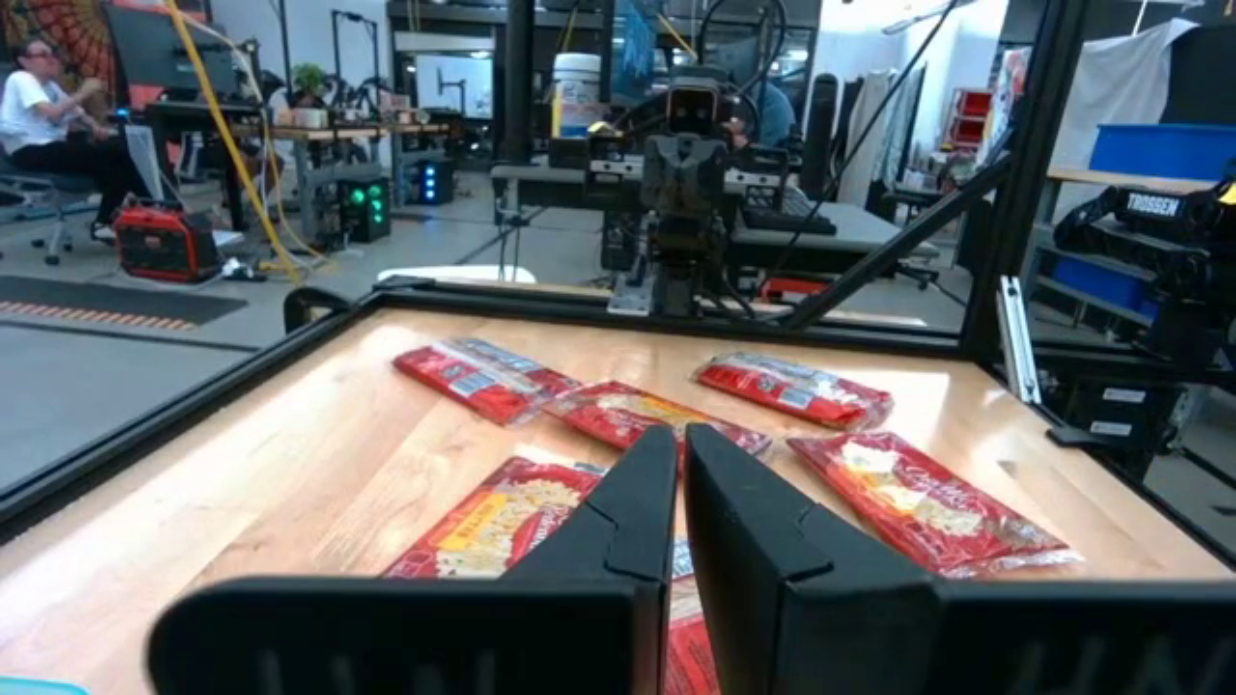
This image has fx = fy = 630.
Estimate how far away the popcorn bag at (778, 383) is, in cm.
59.2
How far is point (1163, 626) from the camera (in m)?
0.04
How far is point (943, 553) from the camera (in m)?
0.37
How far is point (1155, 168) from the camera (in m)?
2.74
